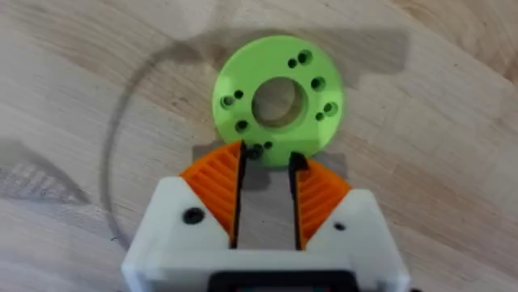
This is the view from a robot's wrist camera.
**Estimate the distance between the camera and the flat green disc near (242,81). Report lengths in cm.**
18.8 cm from the camera.

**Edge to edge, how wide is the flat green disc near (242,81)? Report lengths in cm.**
Approximately 8.5 cm.

